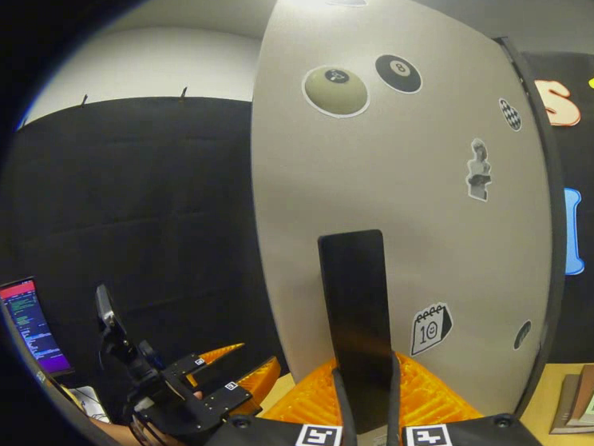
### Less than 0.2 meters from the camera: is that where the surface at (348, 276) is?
yep

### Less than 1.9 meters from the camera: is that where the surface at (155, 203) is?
yep

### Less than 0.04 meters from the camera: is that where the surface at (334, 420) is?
nope

